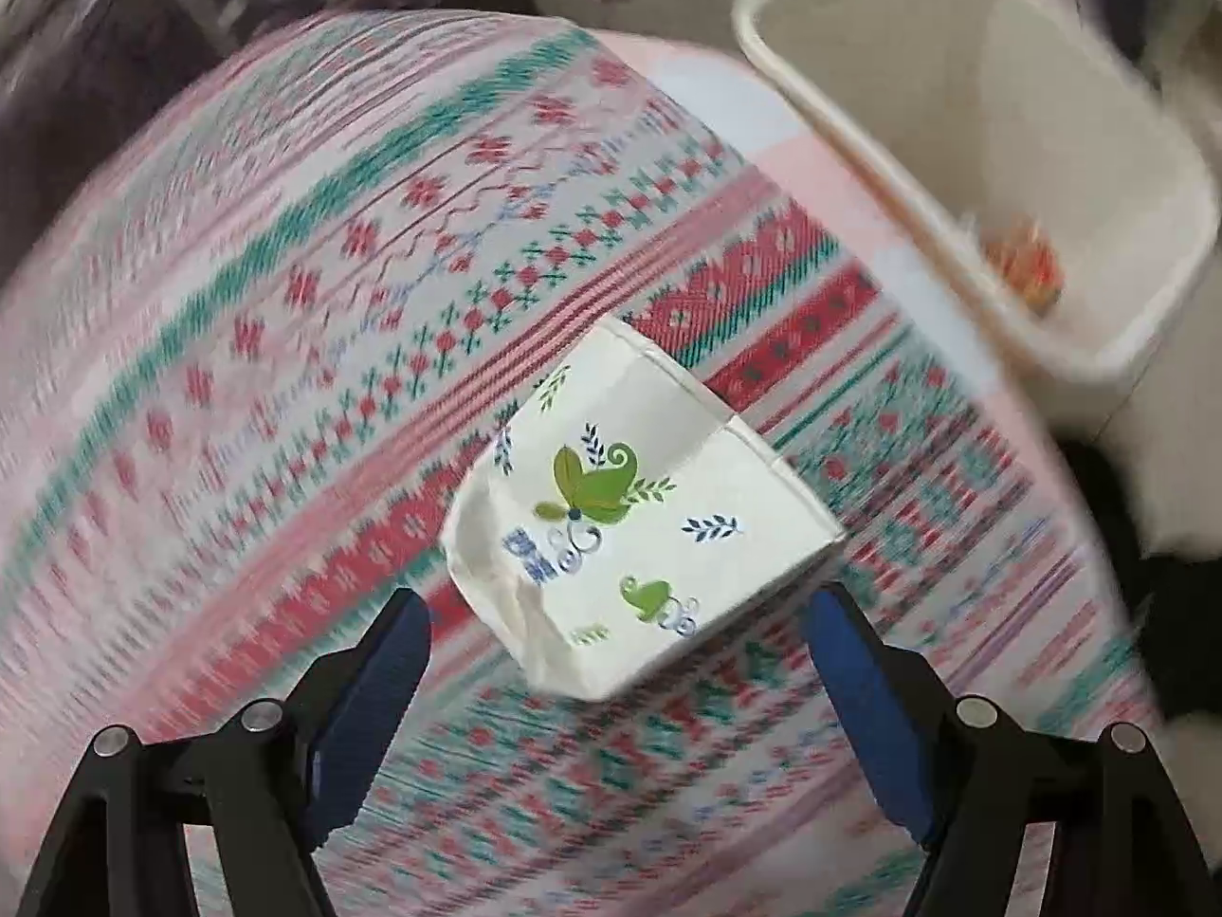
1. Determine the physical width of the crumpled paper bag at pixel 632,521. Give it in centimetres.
7.6 centimetres
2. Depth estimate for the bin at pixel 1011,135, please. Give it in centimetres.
29.4 centimetres
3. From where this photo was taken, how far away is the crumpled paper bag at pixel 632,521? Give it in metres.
0.138 metres
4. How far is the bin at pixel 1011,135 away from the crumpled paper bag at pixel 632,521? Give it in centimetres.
38.8 centimetres
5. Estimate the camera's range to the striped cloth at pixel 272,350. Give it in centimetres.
18.4 centimetres
